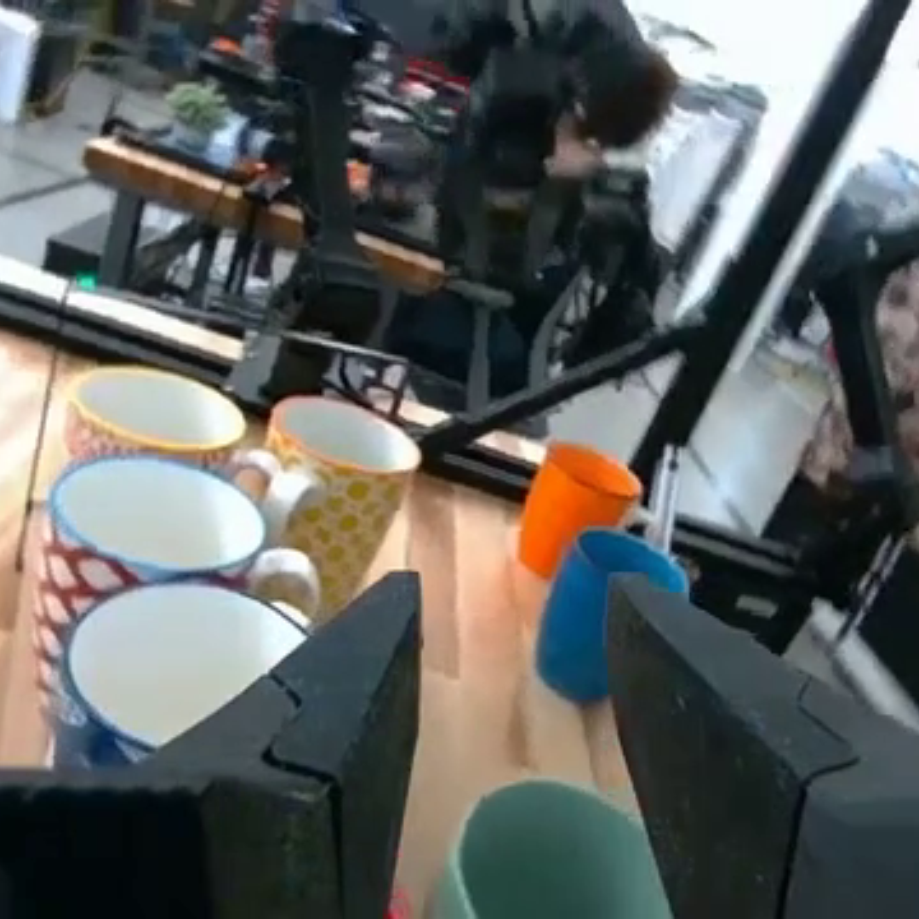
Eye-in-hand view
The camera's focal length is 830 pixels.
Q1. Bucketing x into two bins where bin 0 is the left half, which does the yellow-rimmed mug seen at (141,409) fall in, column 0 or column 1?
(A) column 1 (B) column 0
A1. B

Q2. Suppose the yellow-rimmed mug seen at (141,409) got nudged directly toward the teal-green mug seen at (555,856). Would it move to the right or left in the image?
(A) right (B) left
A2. A

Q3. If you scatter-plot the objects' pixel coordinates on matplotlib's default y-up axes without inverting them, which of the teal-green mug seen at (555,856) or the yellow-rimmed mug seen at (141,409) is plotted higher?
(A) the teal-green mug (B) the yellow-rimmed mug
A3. A

